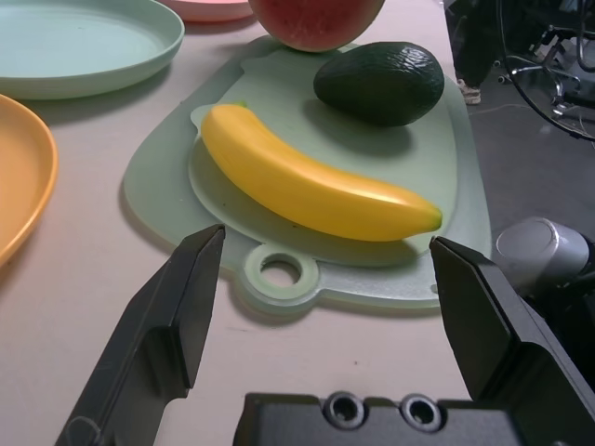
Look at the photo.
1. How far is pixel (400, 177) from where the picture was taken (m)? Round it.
0.24 metres
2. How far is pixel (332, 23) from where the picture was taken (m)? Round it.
0.31 metres
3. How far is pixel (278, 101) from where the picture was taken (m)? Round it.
0.29 metres
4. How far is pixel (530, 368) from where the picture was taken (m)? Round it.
0.08 metres
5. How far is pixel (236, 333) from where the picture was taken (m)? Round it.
0.15 metres
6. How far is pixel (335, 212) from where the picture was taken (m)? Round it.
0.17 metres
